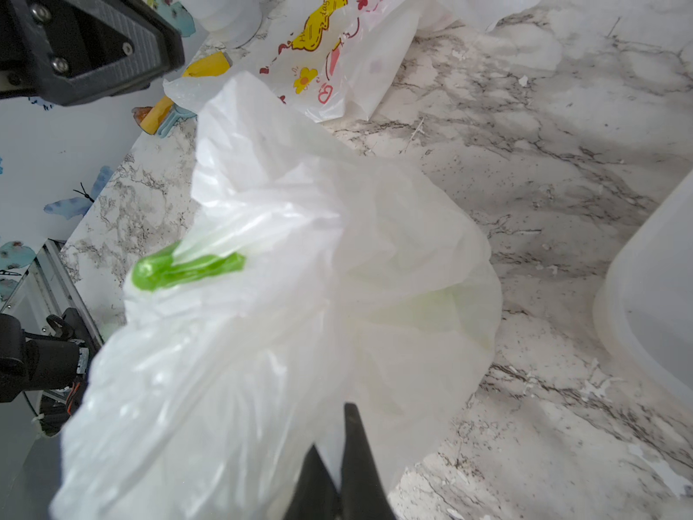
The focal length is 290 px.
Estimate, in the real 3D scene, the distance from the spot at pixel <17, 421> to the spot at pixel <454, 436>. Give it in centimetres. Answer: ~64.5 cm
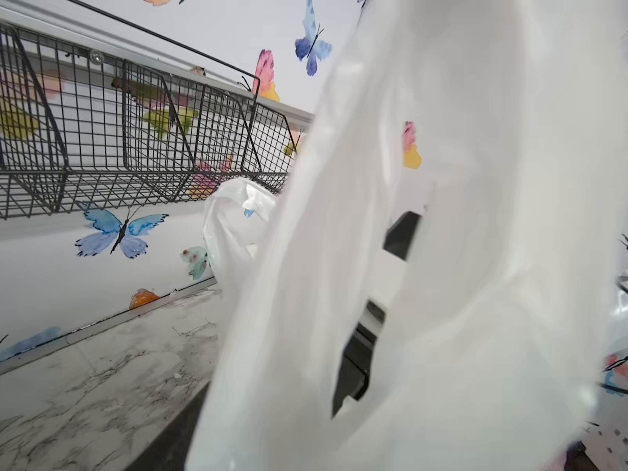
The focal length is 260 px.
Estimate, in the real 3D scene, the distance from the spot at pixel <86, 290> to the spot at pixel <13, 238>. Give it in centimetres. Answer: ~12.8 cm
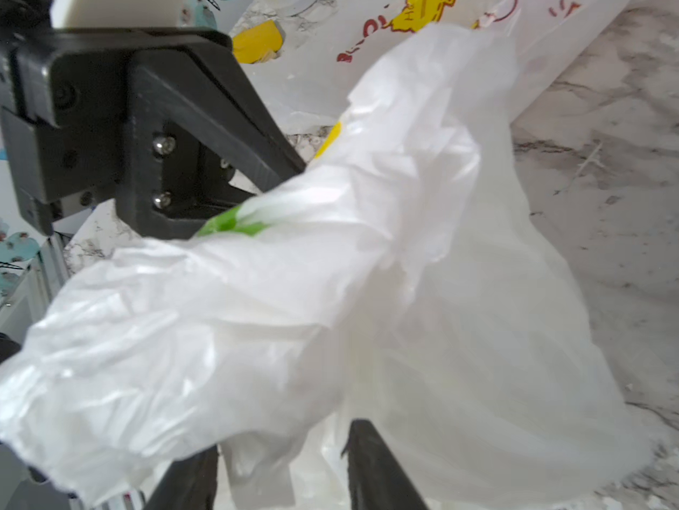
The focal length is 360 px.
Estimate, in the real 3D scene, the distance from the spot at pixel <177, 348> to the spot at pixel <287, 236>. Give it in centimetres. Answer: ~3.3 cm
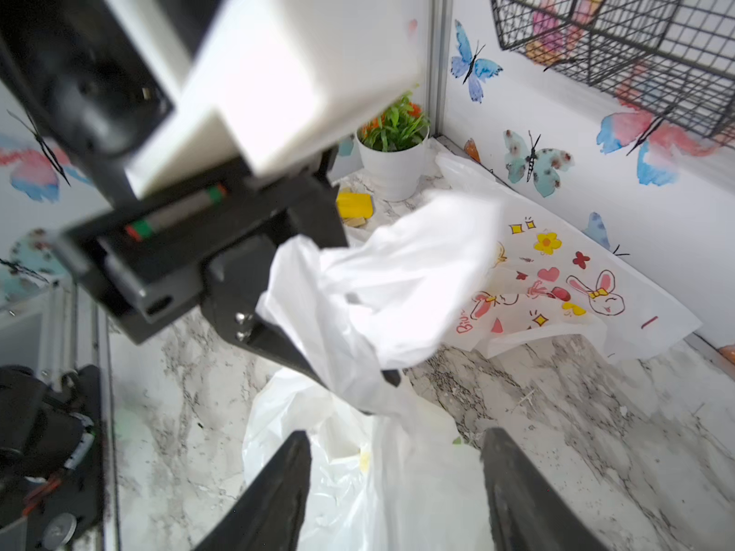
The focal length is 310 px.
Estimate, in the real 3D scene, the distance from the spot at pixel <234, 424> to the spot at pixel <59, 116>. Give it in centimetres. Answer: ~38.2 cm
